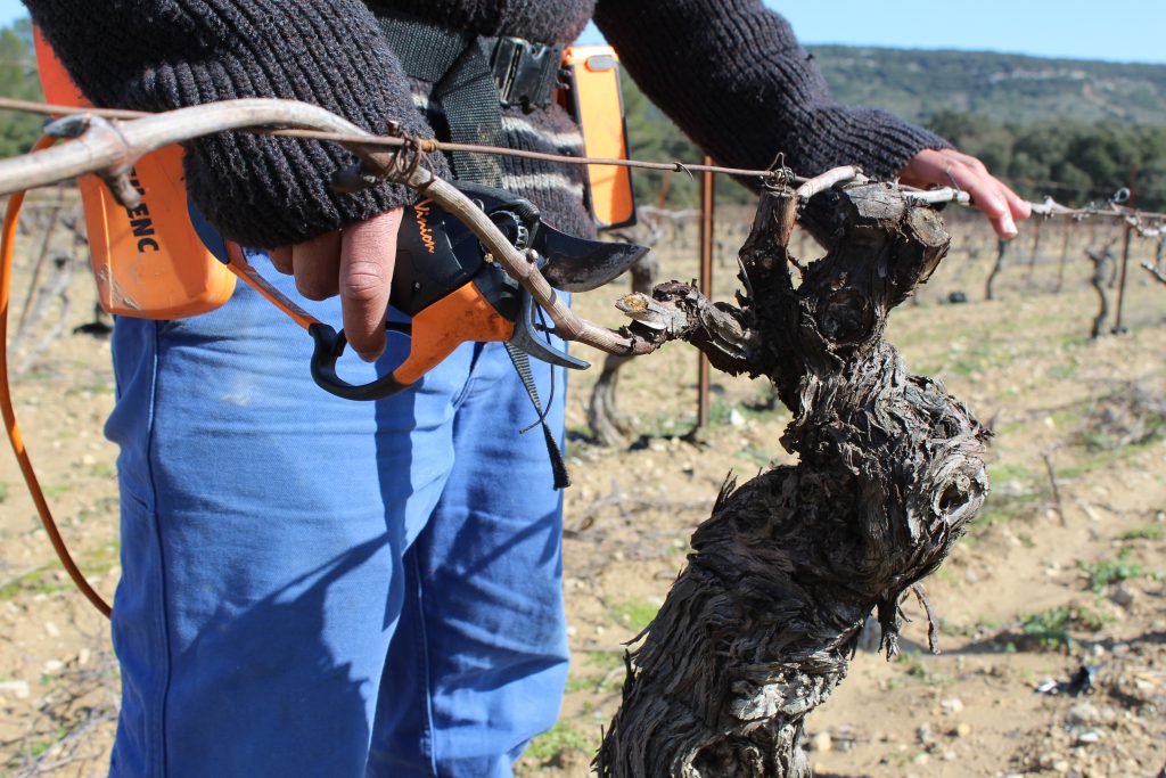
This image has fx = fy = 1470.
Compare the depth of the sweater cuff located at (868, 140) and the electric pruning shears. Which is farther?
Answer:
the sweater cuff
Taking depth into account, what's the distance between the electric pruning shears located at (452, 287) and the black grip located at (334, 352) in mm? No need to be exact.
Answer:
115mm
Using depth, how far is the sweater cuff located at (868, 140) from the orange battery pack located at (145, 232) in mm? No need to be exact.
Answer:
568mm
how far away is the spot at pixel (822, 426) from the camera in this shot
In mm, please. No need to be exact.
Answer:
1104mm
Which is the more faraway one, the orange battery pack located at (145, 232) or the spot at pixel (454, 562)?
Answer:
the spot at pixel (454, 562)
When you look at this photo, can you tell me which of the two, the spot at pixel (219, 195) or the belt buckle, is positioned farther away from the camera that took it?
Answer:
the belt buckle
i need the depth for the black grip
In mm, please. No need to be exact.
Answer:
974mm
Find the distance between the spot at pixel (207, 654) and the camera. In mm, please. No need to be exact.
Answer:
1041mm
